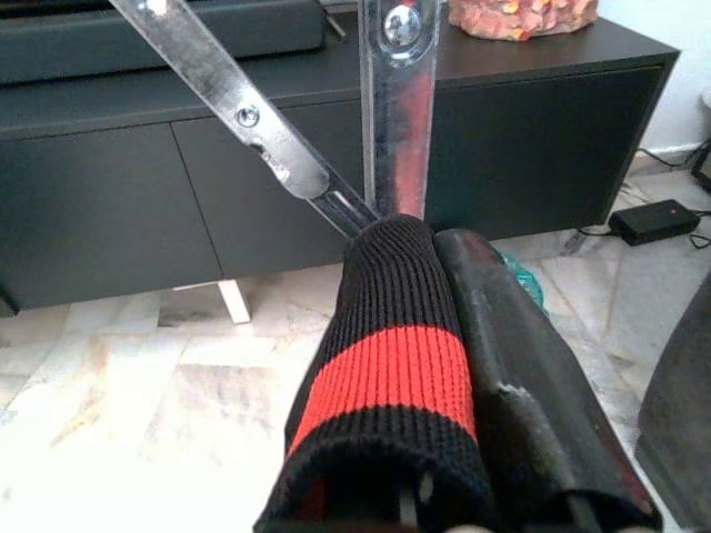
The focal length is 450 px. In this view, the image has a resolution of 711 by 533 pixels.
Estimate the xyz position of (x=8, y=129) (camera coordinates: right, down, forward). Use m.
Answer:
(-0.463, -0.175, 0.595)

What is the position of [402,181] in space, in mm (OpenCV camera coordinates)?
(12, -21, 121)

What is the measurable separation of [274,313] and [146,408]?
32.5 cm

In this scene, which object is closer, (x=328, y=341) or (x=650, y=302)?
(x=328, y=341)

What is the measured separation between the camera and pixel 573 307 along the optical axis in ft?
3.359

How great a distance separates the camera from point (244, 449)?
0.820 metres

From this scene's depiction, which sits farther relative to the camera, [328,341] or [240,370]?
[240,370]

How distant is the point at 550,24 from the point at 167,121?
2.096 ft

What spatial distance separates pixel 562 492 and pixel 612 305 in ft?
3.628

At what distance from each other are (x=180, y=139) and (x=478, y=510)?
669 mm

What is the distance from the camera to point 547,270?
111.6 centimetres

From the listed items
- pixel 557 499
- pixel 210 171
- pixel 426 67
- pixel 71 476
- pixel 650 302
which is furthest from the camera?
pixel 650 302

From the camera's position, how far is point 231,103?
0.343 feet

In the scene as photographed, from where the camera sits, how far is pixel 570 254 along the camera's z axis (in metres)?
1.150

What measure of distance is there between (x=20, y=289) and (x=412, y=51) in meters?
0.904

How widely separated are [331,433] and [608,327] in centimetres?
107.0

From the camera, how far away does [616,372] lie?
2.919 feet

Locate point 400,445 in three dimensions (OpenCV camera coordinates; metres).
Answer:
(0.006, 0.025, 0.061)

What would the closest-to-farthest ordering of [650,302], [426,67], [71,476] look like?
1. [426,67]
2. [71,476]
3. [650,302]

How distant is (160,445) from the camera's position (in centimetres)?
83.5

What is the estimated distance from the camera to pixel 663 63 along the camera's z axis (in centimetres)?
70.0

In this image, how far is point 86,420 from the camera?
88.2 cm
